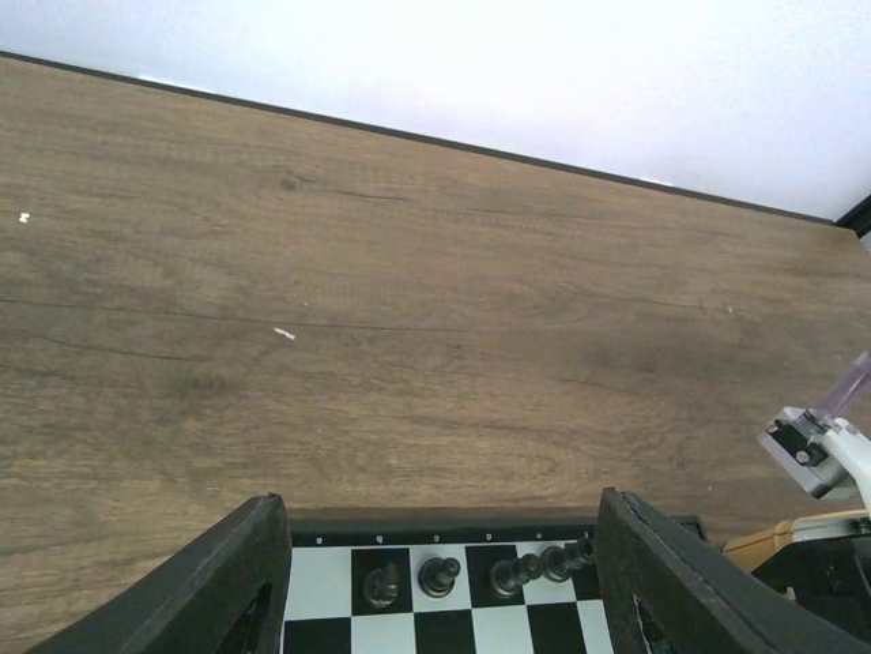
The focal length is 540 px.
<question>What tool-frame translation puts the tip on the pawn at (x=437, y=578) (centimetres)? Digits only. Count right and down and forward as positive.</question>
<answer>-0.2, 15.7, 12.1</answer>
